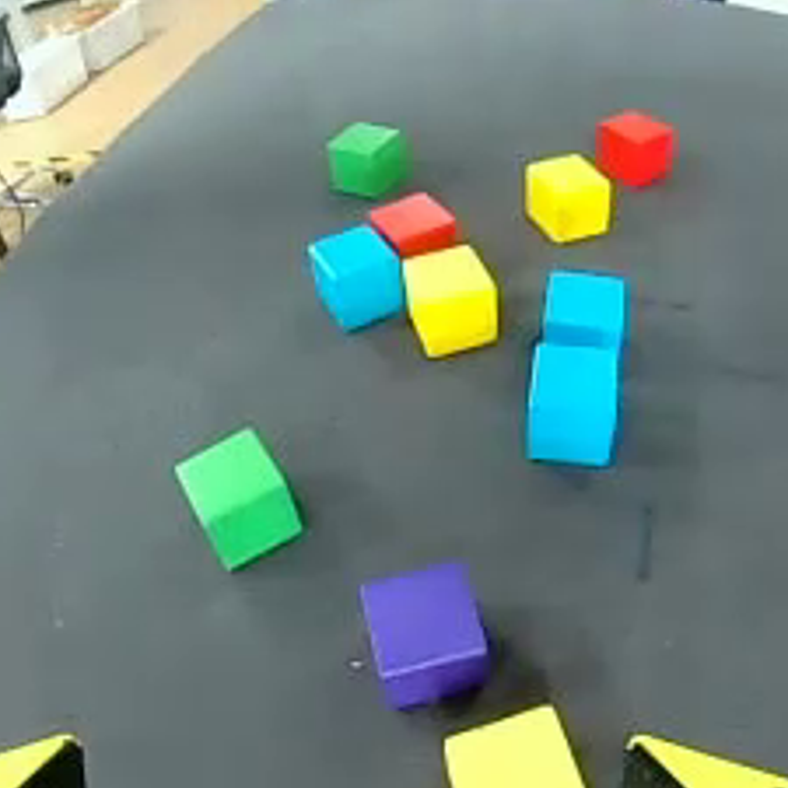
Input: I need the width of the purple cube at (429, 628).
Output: 30 millimetres
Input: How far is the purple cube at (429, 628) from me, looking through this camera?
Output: 199 millimetres
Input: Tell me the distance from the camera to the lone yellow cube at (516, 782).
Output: 170 millimetres
